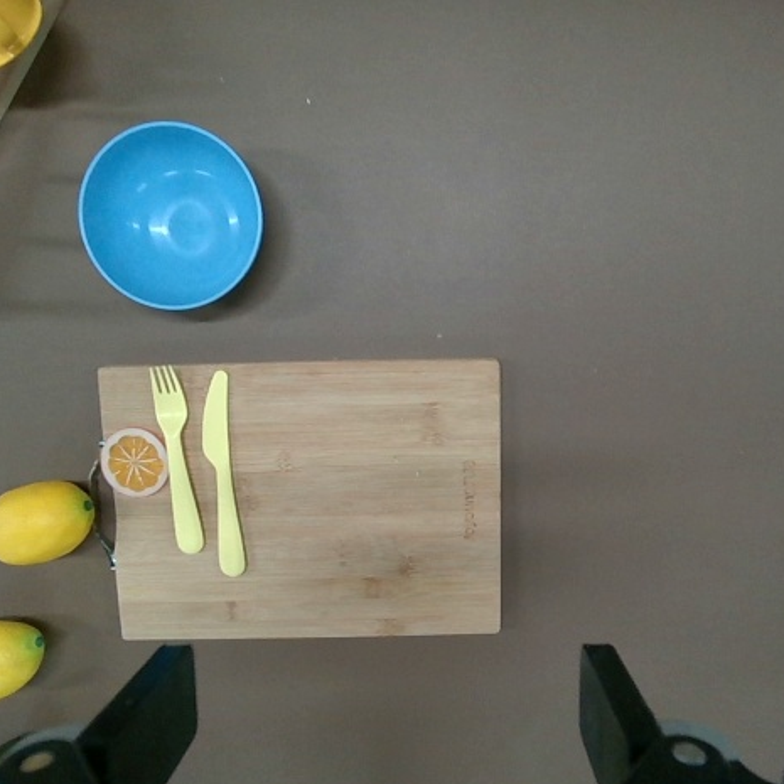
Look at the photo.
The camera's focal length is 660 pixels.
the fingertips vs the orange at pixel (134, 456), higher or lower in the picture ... lower
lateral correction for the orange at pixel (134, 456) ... left
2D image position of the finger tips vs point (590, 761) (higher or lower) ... higher
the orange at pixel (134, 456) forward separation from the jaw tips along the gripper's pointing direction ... 376 mm
